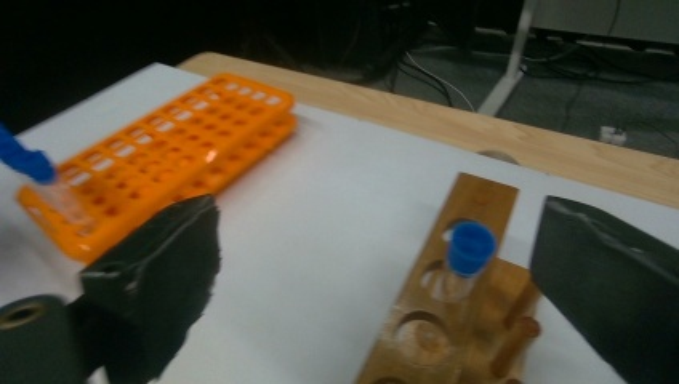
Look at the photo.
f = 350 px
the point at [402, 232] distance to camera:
28.9 centimetres.
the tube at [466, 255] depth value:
12.5 centimetres.
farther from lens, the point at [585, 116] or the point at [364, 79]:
The point at [364, 79].
